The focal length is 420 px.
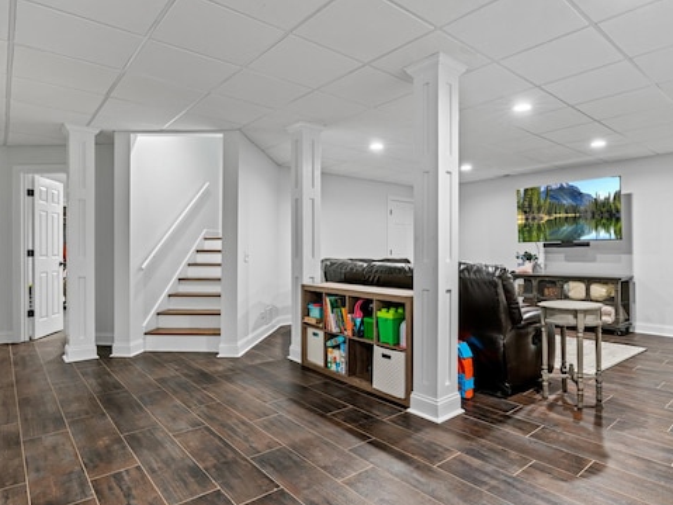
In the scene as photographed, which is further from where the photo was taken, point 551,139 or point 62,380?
point 551,139

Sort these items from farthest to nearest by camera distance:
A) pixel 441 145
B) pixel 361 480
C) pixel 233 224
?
pixel 233 224
pixel 441 145
pixel 361 480

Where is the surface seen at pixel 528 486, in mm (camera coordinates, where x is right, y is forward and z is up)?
(917, 1928, -1109)

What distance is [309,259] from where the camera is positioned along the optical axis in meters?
4.39

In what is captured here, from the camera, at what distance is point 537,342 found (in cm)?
342

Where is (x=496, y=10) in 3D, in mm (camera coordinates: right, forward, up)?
(869, 2271, 1304)

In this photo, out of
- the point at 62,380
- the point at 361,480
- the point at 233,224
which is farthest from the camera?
the point at 233,224

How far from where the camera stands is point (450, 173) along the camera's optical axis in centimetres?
286

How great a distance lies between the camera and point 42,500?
6.51 feet

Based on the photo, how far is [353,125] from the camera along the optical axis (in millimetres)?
4442

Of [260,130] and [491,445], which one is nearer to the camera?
[491,445]

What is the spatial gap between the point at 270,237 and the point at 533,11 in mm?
4426

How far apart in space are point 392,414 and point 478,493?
1.04 metres

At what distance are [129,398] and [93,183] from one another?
2.47 m

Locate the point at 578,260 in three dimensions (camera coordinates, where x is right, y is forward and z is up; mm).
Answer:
(3718, 6266, -130)

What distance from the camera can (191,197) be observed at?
20.6 ft

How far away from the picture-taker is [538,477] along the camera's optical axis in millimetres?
1998

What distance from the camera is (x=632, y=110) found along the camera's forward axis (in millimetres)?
3783

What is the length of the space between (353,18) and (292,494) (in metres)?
2.47

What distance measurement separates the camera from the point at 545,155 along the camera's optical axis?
5.60 m

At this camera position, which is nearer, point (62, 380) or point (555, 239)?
point (62, 380)

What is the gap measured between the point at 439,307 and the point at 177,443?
1.78m

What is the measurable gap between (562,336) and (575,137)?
2.64m
